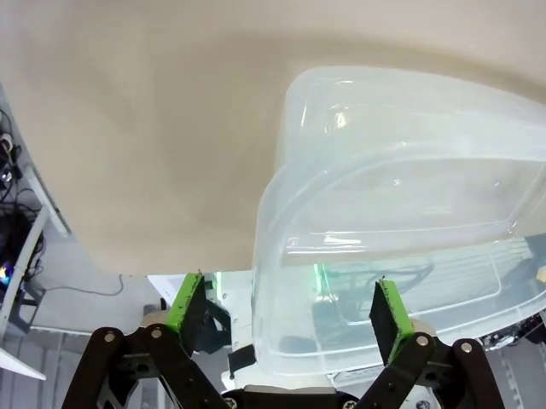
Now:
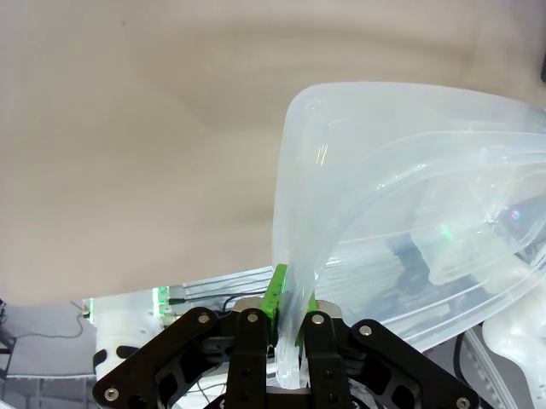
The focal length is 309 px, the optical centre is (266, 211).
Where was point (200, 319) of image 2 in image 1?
on the gripper
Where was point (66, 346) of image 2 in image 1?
[101, 303]
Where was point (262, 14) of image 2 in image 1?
out of view
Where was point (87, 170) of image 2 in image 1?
[438, 43]
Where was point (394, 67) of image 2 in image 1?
out of view
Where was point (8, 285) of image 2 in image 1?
[166, 215]
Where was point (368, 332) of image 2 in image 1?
on the gripper
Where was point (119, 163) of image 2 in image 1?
[472, 52]
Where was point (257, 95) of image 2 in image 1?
out of view
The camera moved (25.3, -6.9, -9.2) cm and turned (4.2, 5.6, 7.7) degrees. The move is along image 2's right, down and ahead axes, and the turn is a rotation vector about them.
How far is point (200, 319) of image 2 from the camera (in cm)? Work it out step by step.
Match in image 1: it moves with the camera, so can't triangulate
Depth ≈ 10.7 cm
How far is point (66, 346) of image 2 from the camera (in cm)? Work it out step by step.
Match in image 1: (101, 303)
Lens distortion: too large to triangulate
Depth ≈ 169.8 cm
